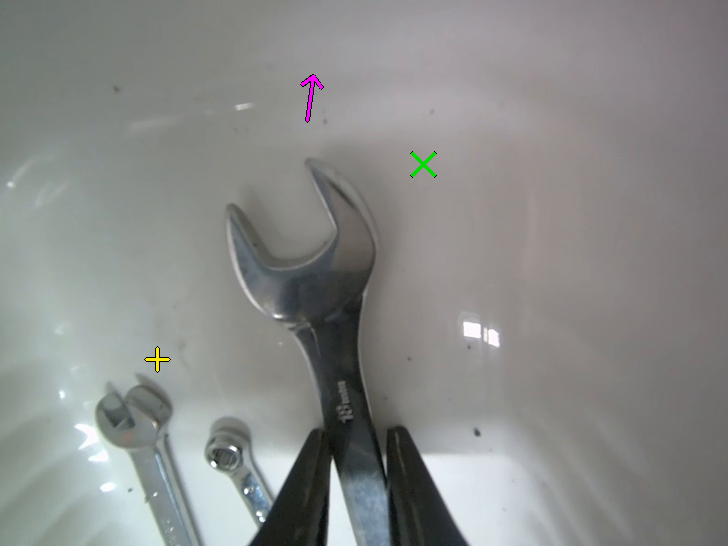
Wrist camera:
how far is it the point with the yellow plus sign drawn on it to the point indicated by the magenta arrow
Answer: 76 mm
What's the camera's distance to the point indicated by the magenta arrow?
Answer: 58 mm
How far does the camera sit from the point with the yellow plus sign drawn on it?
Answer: 81 mm
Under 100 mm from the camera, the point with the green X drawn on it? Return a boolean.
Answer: True
